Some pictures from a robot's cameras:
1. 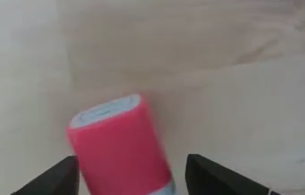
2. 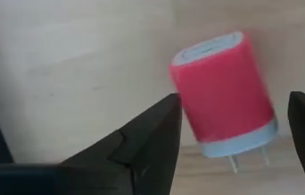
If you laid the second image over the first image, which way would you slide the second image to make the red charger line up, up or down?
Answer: down
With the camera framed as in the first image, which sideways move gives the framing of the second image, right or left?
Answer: left
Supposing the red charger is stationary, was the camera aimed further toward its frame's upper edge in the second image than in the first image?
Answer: no
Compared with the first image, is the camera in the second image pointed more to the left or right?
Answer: left
